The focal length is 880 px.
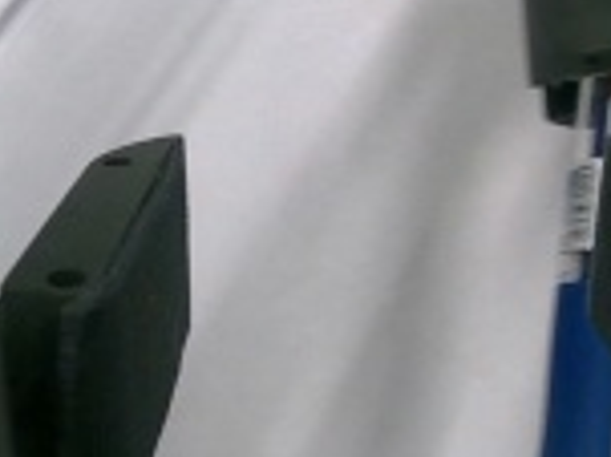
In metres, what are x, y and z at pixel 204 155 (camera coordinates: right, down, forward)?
(-0.022, -0.016, 0.193)

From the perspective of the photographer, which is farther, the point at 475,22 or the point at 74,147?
the point at 475,22

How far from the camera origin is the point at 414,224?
0.195 m

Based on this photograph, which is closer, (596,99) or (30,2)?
(596,99)

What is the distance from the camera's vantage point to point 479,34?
21.2cm

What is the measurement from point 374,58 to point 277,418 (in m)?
0.086

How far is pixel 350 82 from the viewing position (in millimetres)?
203

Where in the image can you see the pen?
[580,382]

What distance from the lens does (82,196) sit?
9.1cm

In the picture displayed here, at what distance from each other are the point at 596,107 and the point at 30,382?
0.114 m

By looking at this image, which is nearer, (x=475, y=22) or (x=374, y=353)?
(x=374, y=353)

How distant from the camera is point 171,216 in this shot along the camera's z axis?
0.097 metres

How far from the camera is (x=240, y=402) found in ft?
0.587

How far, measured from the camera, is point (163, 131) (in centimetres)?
19.3

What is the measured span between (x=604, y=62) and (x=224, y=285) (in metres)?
0.089

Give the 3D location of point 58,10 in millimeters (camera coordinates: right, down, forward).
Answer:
(-55, -49, 198)

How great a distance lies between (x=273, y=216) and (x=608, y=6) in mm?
84

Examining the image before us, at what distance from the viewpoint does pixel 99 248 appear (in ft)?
0.269
